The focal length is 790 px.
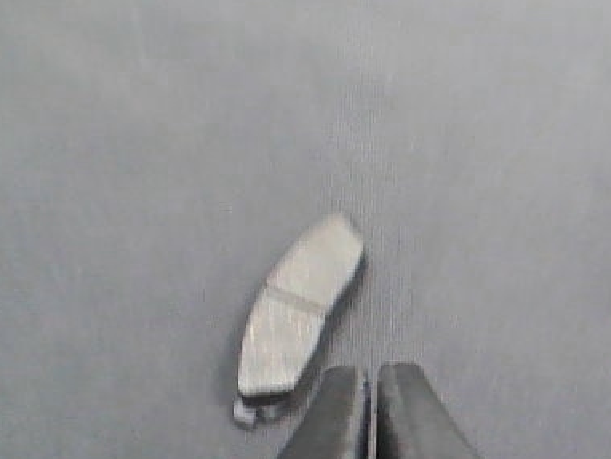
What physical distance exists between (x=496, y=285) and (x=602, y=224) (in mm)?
73

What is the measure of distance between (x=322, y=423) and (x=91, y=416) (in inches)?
10.53

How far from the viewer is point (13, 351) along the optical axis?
363 millimetres

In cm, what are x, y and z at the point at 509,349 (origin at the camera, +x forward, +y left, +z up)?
(36.3, -9.5, -5.6)

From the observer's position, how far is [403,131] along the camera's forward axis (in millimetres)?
450

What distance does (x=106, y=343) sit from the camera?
0.365m

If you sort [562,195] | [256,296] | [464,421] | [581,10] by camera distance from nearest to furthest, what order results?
1. [464,421]
2. [256,296]
3. [562,195]
4. [581,10]

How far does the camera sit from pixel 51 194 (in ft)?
1.370

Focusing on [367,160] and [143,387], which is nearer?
[143,387]

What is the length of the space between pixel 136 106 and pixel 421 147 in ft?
0.534

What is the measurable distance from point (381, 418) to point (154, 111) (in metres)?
0.376

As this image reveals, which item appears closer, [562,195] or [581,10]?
[562,195]

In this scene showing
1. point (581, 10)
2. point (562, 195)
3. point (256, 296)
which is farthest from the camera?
point (581, 10)

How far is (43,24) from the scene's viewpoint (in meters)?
0.500

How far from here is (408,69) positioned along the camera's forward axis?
0.483 m

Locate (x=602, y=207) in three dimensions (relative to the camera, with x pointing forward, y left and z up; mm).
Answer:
(416, -160, 12)

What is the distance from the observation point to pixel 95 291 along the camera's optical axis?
0.382 metres

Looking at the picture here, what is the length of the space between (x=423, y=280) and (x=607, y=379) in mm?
97

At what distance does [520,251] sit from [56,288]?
0.226 m

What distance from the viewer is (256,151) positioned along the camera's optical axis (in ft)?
1.438

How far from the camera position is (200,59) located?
1.588ft

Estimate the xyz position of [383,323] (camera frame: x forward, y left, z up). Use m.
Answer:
(0.371, -0.037, -0.045)

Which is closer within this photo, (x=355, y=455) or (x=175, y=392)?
(x=355, y=455)
